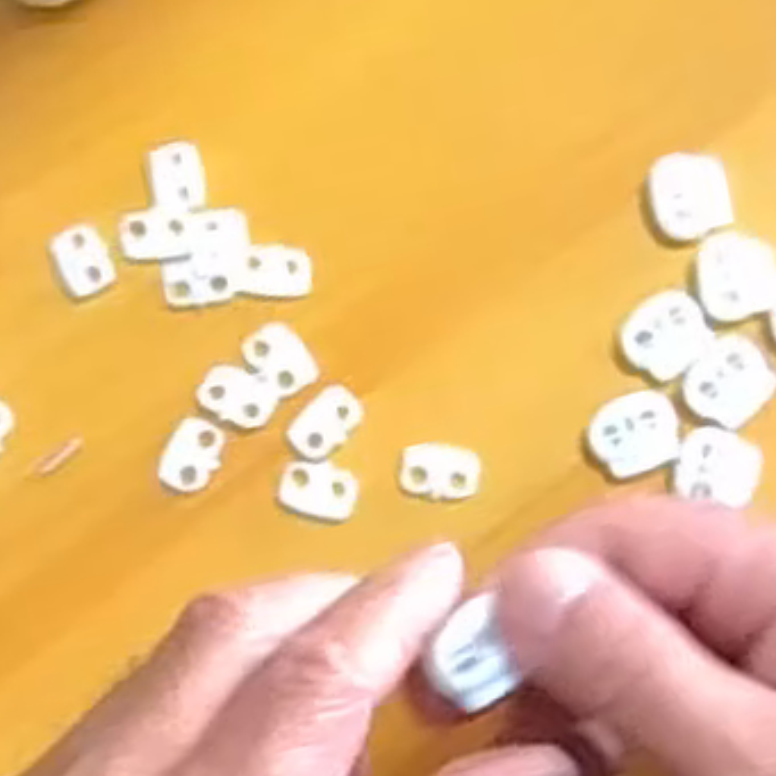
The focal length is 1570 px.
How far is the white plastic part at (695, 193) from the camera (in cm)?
40.8
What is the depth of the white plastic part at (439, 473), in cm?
39.7
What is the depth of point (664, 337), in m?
0.399
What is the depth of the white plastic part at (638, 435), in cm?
39.7
